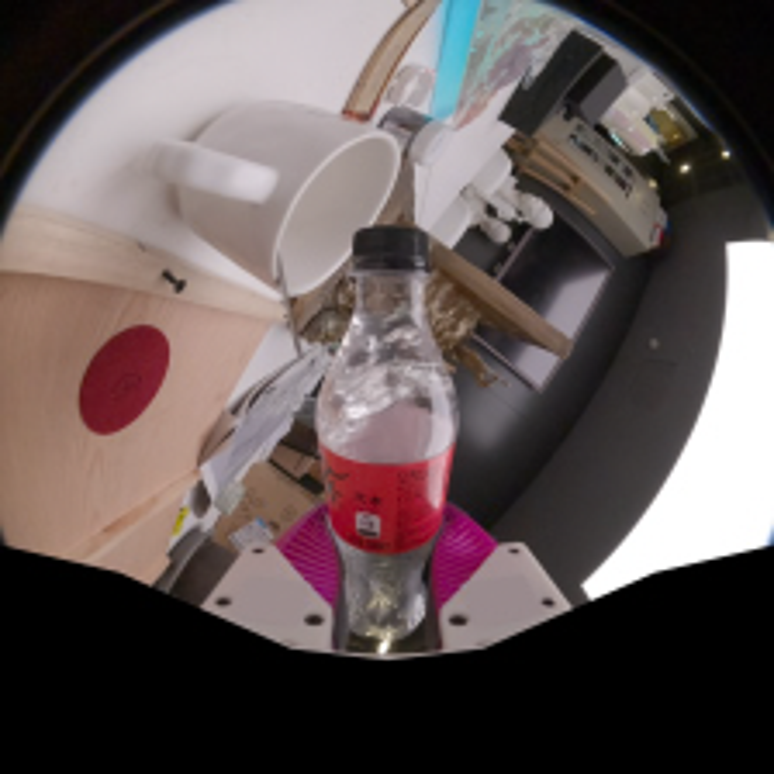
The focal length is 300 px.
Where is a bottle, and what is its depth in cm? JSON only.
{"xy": [388, 419], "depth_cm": 8.8}
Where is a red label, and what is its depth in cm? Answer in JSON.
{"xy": [378, 509], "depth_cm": 9.6}
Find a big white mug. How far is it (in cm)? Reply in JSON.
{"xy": [264, 184], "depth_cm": 7.3}
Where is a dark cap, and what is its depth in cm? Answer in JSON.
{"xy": [378, 247], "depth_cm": 8.7}
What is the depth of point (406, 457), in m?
0.091
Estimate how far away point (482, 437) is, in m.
2.537
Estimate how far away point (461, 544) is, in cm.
10.2
